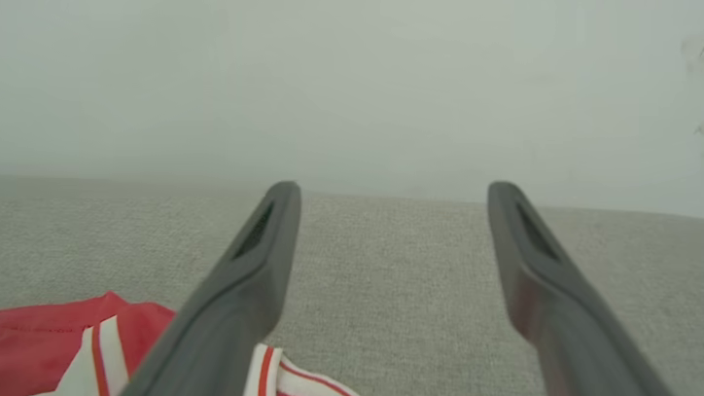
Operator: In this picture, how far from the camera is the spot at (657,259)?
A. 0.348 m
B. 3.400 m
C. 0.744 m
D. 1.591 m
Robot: A
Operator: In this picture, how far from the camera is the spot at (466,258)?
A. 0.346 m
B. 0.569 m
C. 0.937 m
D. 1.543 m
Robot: A
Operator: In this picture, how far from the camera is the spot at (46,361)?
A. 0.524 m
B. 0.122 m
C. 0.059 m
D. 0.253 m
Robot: D
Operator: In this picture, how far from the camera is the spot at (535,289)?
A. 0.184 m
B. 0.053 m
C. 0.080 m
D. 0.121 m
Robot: C
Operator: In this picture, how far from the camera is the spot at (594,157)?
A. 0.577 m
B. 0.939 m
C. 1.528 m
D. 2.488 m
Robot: A
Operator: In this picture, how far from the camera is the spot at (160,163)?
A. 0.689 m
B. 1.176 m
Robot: A
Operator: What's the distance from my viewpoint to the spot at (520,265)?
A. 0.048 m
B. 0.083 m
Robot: B
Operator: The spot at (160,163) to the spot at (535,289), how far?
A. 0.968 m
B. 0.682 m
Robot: B
